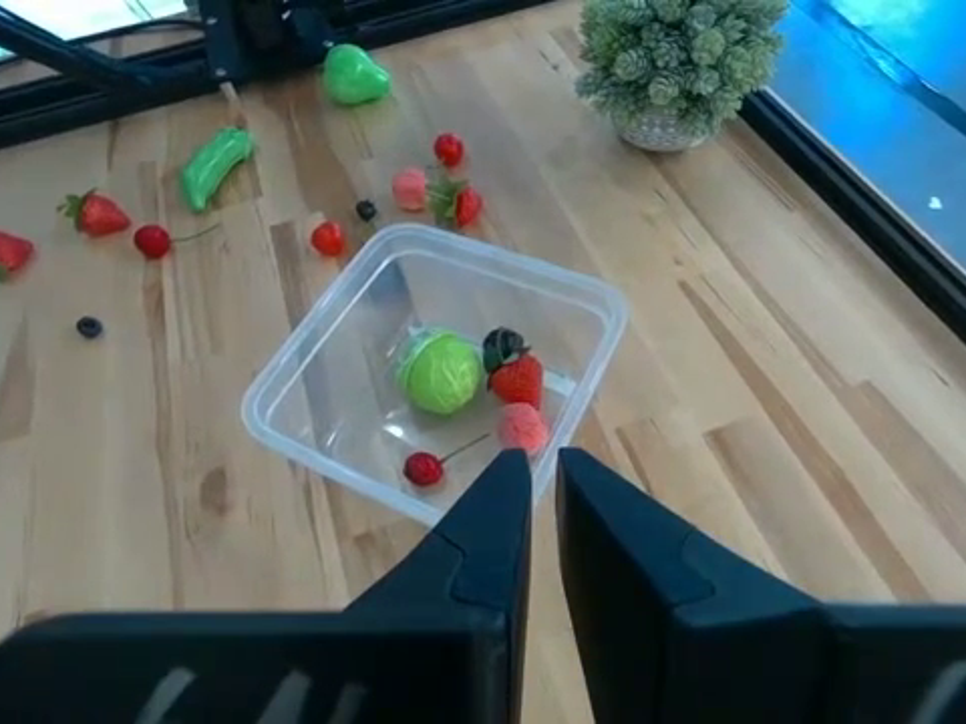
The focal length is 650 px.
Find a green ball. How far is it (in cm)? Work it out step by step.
Pixel: (439, 375)
Edges: (407, 354), (475, 392)
Size in the image = √((475 − 407)² + (392 − 354)²) = 78 px
True size ≈ 4.8 cm
Depth = focal length × true size / size in the image = 650 × 4.8 / 78 = 40.0 cm
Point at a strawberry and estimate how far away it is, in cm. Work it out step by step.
Pixel: (99, 218)
Edges: (76, 195), (113, 232)
Size in the image = √((113 − 76)² + (232 − 195)²) = 52 px
True size ≈ 4.3 cm
Depth = focal length × true size / size in the image = 650 × 4.3 / 52 = 53.8 cm
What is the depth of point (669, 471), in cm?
38.1
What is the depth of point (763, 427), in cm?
39.2
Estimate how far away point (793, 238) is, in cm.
48.0
